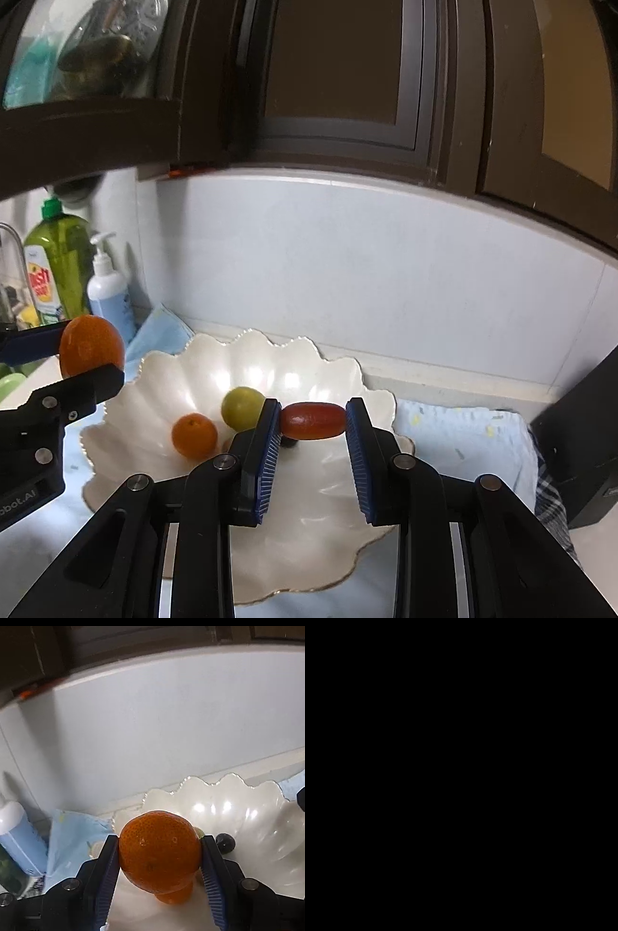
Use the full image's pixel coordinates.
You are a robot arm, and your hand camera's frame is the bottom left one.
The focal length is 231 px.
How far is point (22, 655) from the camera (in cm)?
17.8
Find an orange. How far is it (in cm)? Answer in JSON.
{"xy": [159, 852], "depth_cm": 10.2}
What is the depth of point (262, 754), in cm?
37.1
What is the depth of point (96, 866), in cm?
9.0
